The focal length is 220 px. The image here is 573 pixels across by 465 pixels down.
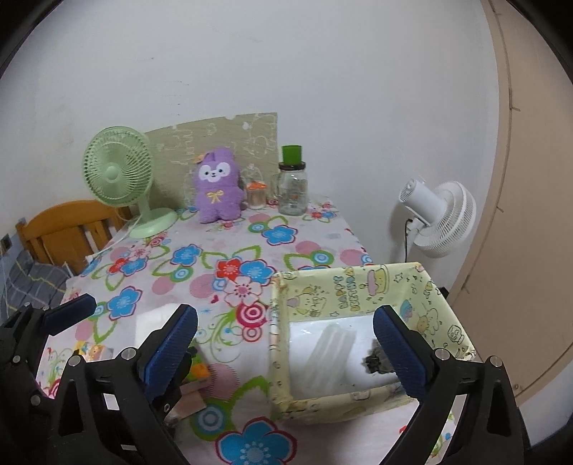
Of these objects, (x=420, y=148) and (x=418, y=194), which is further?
(x=420, y=148)

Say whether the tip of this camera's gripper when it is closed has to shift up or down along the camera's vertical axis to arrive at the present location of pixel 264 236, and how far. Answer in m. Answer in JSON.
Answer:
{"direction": "up", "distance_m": 0.056}

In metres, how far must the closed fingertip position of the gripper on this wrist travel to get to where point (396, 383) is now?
0.114

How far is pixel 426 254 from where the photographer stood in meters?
0.649

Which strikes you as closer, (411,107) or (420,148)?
(411,107)

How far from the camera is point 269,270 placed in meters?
0.409

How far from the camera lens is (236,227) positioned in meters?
0.559

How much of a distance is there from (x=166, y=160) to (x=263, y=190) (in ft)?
1.116

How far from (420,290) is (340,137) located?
22.14 inches

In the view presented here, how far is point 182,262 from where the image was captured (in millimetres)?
436

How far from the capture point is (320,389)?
21.0 cm

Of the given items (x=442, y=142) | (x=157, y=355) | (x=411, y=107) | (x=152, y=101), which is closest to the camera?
(x=157, y=355)

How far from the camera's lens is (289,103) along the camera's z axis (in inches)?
22.14

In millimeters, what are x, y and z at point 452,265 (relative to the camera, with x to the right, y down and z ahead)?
(968, 118, 1003)

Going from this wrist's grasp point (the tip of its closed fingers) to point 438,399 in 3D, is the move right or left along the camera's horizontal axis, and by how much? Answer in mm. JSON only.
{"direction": "right", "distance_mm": 46}

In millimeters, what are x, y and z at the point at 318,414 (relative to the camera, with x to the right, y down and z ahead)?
(24, 121, 122)

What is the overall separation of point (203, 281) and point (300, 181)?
34.8 cm

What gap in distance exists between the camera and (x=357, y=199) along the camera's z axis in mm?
753

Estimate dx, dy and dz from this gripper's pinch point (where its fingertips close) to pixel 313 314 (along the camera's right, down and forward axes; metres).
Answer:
(0.037, 0.056, 0.152)

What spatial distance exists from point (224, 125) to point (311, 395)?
682 mm

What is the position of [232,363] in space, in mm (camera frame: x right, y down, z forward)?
(-67, 154, 250)

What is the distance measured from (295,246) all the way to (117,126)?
51.5 cm

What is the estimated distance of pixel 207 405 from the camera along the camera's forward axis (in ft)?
0.650

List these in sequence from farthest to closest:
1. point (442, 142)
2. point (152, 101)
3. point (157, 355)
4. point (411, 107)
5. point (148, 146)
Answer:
point (442, 142), point (411, 107), point (152, 101), point (148, 146), point (157, 355)

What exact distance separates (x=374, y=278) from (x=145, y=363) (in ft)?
0.837

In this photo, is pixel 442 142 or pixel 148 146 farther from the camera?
pixel 442 142

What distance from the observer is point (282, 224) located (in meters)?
0.564
